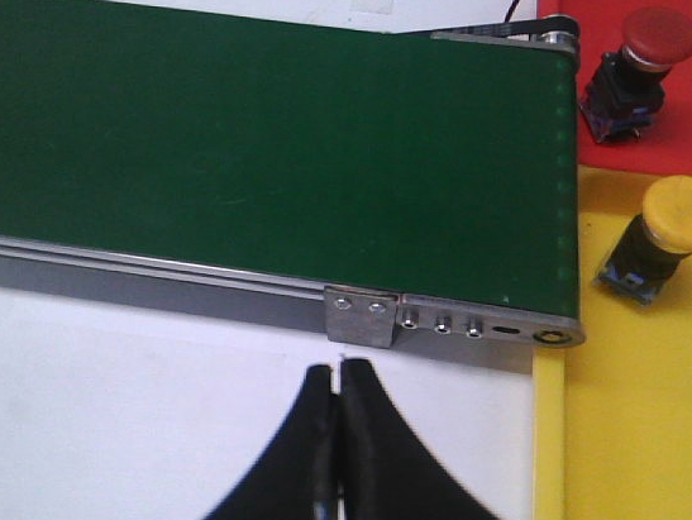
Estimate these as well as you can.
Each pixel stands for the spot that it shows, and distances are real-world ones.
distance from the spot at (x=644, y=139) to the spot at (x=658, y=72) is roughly 64 mm
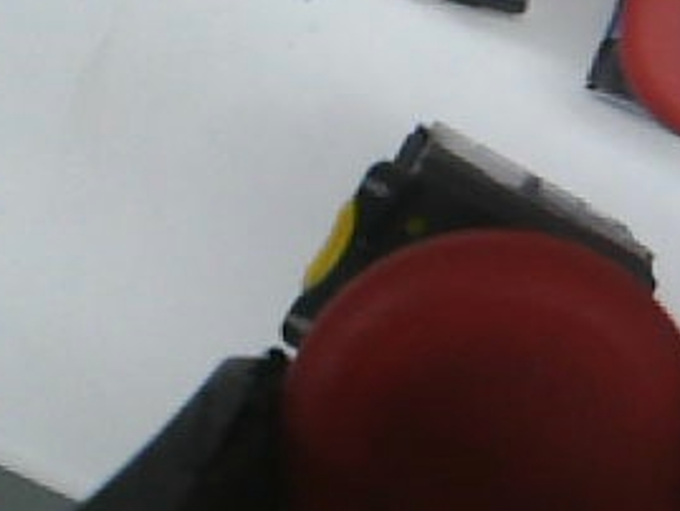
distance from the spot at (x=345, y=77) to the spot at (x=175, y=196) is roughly 48 mm
